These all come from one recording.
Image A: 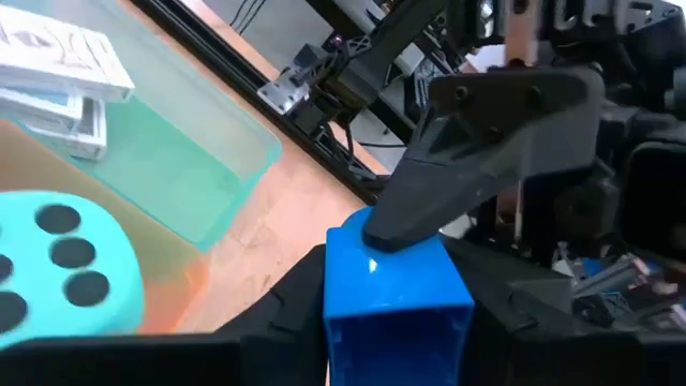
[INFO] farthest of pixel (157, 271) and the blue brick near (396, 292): pixel (157, 271)
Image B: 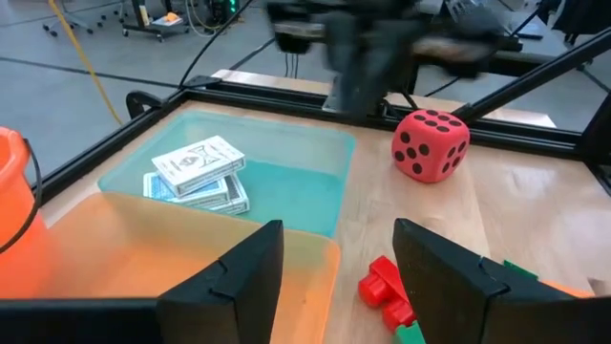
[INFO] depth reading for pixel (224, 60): 3236 millimetres
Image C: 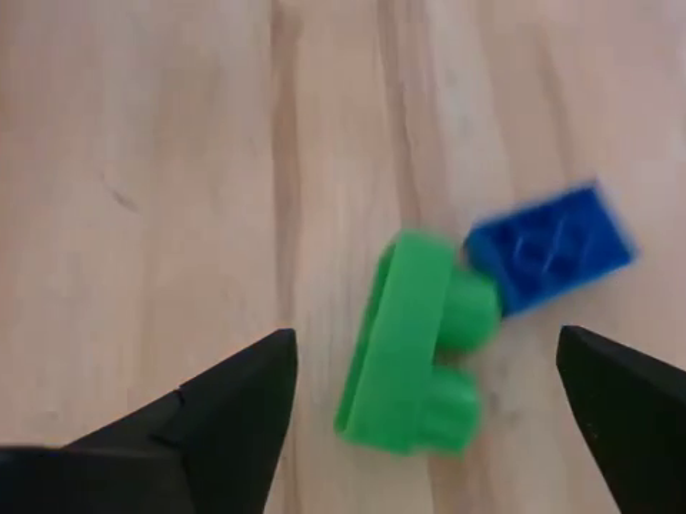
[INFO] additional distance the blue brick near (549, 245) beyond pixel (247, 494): 82 millimetres
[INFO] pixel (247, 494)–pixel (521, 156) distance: 174 millimetres
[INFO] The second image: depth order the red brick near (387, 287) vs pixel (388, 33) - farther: the red brick near (387, 287)
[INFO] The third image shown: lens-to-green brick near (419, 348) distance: 143 millimetres
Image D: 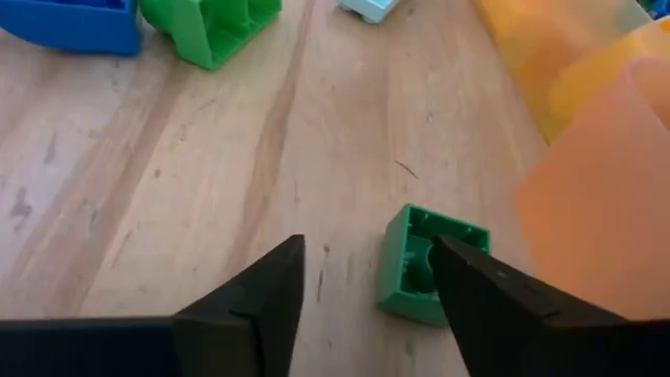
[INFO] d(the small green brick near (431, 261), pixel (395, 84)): 107 millimetres
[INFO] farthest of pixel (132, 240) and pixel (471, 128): pixel (471, 128)
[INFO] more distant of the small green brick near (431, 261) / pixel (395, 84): pixel (395, 84)
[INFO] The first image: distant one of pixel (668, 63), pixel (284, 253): pixel (284, 253)
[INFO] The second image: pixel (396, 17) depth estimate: 231 millimetres
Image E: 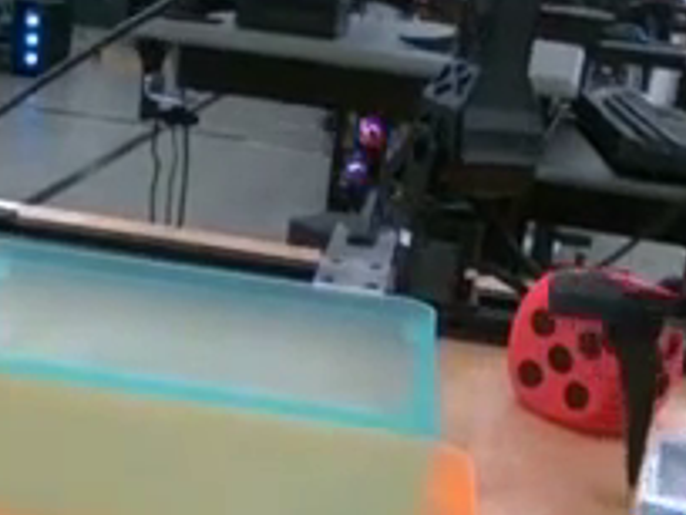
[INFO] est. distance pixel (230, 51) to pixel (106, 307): 596 millimetres
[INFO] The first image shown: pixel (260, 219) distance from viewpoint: 382 millimetres
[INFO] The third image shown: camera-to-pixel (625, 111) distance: 208 millimetres
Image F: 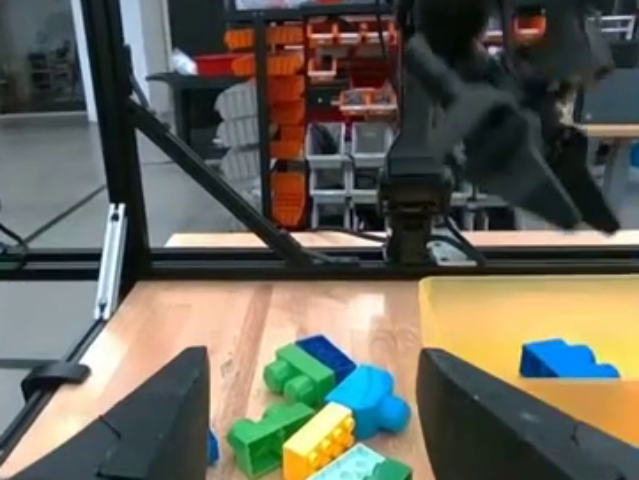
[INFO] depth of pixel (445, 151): 377 millimetres
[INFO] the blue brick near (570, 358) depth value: 501 millimetres
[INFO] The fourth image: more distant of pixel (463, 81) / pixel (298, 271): pixel (463, 81)
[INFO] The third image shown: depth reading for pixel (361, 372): 140 millimetres
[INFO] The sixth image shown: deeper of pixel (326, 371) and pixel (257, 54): pixel (257, 54)
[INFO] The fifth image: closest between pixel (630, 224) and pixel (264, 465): pixel (264, 465)
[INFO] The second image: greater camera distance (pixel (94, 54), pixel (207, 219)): pixel (94, 54)
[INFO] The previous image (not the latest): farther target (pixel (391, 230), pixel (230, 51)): pixel (230, 51)
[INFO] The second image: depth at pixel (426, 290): 82 millimetres
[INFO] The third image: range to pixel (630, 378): 75 millimetres
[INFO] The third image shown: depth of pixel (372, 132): 201 millimetres
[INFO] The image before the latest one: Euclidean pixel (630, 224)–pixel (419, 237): 396 millimetres
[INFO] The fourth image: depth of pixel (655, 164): 92 millimetres
